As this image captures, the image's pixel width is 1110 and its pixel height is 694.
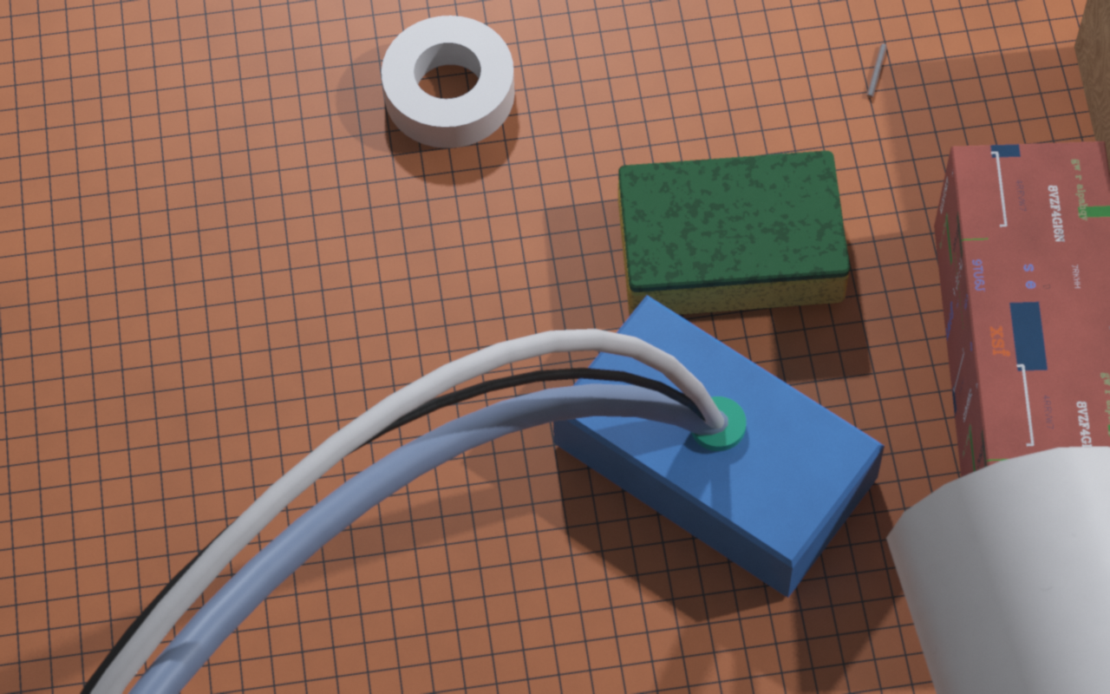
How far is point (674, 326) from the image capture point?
3.878ft

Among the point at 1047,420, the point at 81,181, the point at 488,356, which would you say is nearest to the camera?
the point at 488,356

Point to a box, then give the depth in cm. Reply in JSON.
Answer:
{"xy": [1026, 297], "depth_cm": 114.6}

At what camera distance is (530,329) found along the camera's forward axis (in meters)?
1.225

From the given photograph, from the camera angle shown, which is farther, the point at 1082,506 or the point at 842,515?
the point at 842,515

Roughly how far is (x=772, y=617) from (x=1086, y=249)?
0.684 ft

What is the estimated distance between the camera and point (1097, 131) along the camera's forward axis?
126.0 cm

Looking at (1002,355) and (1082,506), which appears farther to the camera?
(1002,355)

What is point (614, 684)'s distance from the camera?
1145 mm

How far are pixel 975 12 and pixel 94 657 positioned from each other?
1.705ft

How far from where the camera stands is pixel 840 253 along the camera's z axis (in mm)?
1204

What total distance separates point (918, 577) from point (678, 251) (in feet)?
1.400

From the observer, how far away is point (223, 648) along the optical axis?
3.792 ft

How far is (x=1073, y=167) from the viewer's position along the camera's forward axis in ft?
3.856

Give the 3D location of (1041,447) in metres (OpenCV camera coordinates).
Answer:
(0.202, 0.042, 1.114)

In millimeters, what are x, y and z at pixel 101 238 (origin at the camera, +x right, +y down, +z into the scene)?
(-212, -50, 1251)

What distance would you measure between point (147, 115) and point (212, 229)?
0.072 m

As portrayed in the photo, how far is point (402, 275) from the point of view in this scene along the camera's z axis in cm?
123.9
